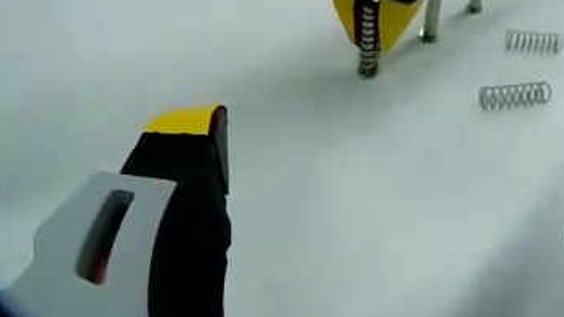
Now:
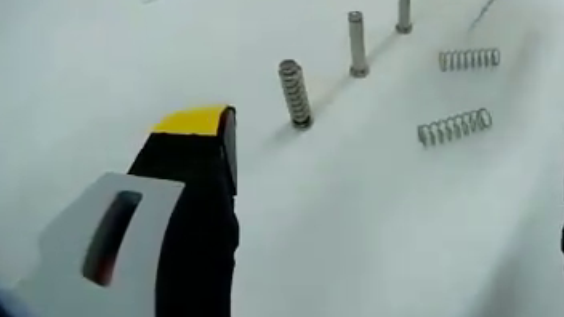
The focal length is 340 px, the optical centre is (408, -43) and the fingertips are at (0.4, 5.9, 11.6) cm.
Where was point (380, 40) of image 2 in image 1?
[452, 14]
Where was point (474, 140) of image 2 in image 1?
[531, 111]
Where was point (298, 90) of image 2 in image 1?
[374, 35]
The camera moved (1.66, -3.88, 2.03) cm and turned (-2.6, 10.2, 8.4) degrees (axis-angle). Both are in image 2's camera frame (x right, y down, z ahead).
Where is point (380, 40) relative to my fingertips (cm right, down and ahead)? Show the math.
In image 1: (452, 14)
Lens distortion: small
Without the rotation = (452, 14) rotated by (2.6, -10.2, -8.4) degrees = (398, -5)
Shift in y = -5 - 40 = -45 px
Pixels from centre = -5 - (-43) = 38 px
Depth = (focal length * move down - pixels from centre * move ahead) / shift = (340 * (-3.88) - 38 * 2.03) / (-45) = (-1319.2 - 77.14) / (-45) = -1396.34 / (-45) = 31.0 cm
Right of the camera ~ -2.6 cm
Down from the camera ~ 7.8 cm
Offset = (right, down, depth) - fingertips = (-2.6, 7.8, 31.0) - (0.4, 5.9, 11.6) = (-3.0, 1.9, 19.4) cm
Would closing now pinch that exact spot? no
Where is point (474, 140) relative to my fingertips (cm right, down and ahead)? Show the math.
In image 1: (531, 111)
Lens distortion: too large to triangulate
Estimated depth ~ 20.7 cm
Right of the camera ~ 4.6 cm
Down from the camera ~ 12.6 cm
Offset = (right, down, depth) - fingertips = (4.6, 12.6, 20.7) - (0.4, 5.9, 11.6) = (4.2, 6.7, 9.1) cm
Would closing now pinch that exact spot? no
